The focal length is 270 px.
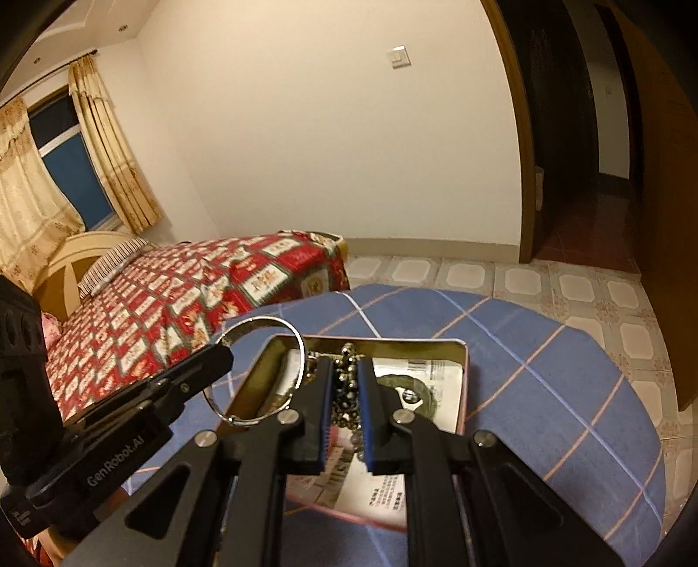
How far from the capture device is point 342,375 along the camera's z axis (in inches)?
4.66

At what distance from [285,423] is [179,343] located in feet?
1.375

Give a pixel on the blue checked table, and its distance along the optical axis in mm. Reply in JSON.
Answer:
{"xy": [545, 391], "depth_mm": 168}

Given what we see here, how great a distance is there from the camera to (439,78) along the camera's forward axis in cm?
76.8

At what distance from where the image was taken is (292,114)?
117.9cm

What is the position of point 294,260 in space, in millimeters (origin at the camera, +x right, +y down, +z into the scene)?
(-93, -76, 526)

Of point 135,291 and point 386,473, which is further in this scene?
point 135,291

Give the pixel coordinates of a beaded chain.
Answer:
(347, 395)

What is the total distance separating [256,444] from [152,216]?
2288 millimetres

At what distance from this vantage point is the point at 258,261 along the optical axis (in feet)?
1.811

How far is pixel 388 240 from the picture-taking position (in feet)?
4.897

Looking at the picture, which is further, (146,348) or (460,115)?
(460,115)

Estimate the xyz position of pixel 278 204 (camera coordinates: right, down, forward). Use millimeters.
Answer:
(-422, -626, 1686)

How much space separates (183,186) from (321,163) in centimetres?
139.5

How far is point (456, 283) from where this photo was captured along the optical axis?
121.3 cm

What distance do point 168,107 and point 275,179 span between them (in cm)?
130.0

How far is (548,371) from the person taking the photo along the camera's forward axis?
17.8 centimetres

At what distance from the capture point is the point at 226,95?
3.974 feet

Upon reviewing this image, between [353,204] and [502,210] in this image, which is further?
[353,204]

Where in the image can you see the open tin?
(463,391)
